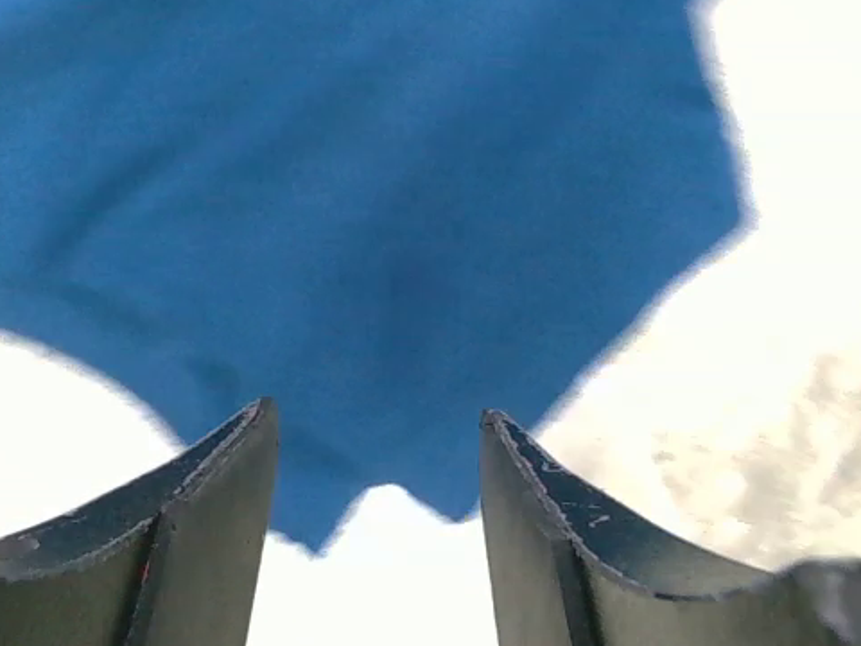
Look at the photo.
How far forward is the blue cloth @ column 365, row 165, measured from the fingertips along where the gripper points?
10.9 cm
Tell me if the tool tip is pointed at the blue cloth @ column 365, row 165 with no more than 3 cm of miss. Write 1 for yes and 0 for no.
1
